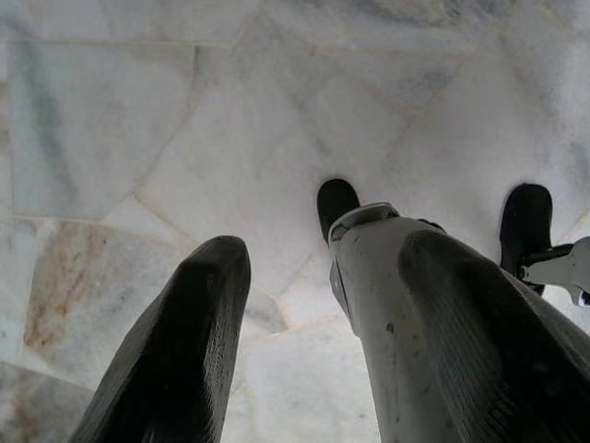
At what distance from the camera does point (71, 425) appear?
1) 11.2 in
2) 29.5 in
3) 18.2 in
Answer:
2
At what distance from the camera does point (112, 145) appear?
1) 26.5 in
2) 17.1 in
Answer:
1
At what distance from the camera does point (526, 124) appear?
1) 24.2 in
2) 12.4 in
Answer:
1
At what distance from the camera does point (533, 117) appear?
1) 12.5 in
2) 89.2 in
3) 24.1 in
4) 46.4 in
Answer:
3
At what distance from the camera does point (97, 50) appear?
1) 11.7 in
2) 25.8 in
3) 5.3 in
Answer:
2
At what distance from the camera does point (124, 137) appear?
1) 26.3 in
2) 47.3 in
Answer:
1
